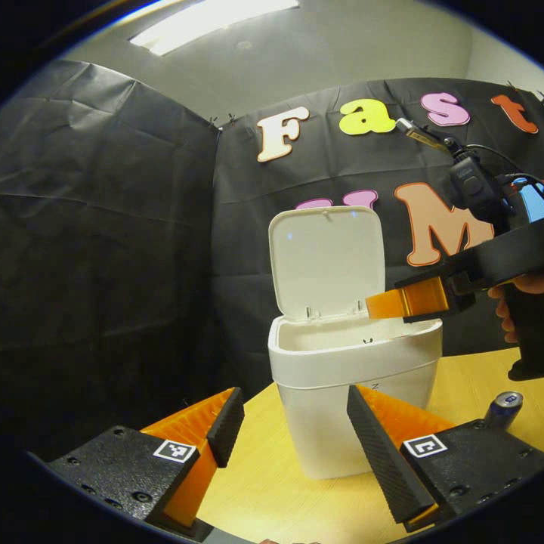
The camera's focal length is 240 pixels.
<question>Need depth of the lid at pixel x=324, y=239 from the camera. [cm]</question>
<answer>36.0 centimeters</answer>
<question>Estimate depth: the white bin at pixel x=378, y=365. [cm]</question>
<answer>20.1 centimeters</answer>
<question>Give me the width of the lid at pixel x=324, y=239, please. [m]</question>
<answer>0.180 meters</answer>
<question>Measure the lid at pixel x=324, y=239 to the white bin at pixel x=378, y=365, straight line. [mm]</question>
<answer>227 millimeters</answer>
